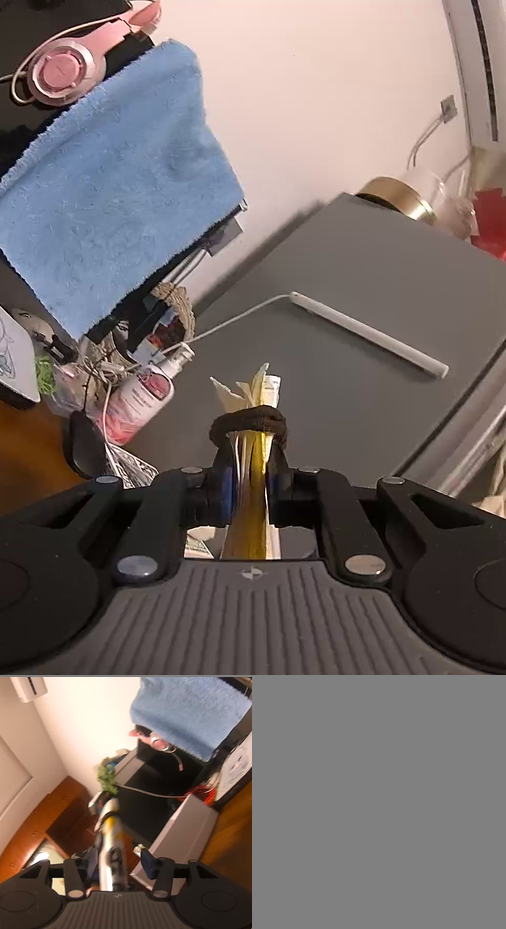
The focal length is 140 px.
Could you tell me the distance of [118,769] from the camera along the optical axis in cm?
81.8

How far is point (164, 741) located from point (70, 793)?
207.9 cm

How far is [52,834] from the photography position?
7.104 feet

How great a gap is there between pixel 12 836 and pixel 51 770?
4.449ft

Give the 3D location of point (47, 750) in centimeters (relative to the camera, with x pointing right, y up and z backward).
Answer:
(-111.5, 78.9, -176.4)

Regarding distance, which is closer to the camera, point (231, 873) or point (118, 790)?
point (231, 873)

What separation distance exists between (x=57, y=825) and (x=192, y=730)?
7.608ft

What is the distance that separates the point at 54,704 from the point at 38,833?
186.7cm

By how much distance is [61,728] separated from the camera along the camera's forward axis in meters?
1.29

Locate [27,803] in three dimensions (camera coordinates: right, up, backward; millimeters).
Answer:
(-1586, 32, -1926)

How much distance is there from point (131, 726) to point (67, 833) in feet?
7.72

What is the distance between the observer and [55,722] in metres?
1.25

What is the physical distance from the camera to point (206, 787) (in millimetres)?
590

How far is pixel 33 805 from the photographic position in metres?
2.08

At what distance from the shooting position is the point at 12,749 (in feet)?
4.17

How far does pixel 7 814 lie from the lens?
1.64 meters

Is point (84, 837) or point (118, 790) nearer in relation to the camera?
point (118, 790)

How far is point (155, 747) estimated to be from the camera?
0.56 metres

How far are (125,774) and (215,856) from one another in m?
0.65

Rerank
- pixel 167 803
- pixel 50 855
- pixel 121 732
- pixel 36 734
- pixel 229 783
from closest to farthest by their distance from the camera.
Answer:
1. pixel 229 783
2. pixel 167 803
3. pixel 121 732
4. pixel 36 734
5. pixel 50 855

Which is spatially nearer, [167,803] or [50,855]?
[167,803]

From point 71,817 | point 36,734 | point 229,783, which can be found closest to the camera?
point 229,783

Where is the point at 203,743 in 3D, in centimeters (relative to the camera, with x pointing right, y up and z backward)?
(28.0, 22.2, -44.0)
